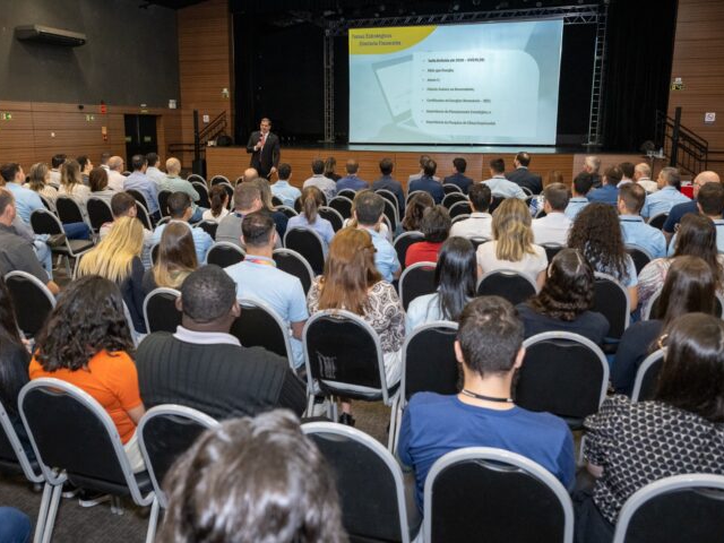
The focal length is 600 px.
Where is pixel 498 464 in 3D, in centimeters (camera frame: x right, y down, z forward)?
(35, 50, 157)

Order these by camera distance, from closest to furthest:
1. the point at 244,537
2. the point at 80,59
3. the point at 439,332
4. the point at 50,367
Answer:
the point at 244,537 < the point at 50,367 < the point at 439,332 < the point at 80,59

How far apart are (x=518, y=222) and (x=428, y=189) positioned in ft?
13.7

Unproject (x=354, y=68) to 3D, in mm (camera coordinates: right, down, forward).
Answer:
(-190, -5173, 15359)

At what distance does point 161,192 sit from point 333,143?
919 cm

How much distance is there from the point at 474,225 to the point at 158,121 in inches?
531

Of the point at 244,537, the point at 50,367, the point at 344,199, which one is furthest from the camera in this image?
the point at 344,199

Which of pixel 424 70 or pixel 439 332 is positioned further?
pixel 424 70

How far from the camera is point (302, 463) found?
80 centimetres

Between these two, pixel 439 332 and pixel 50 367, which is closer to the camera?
pixel 50 367

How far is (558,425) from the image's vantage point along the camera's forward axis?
1.76m

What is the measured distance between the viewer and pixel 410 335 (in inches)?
109

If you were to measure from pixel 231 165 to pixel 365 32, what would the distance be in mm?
4832

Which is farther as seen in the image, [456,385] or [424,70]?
[424,70]

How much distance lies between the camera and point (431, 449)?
1850mm

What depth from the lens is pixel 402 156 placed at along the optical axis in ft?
42.1

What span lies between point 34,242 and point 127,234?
2.12 metres

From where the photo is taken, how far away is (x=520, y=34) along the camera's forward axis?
45.0ft

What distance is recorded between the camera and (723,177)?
1422 cm

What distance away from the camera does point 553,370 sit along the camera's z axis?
2693mm

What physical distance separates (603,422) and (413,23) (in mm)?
14533

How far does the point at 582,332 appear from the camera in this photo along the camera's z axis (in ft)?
9.46

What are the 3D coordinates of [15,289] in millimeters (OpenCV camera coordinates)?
(-2178, 110, 3733)
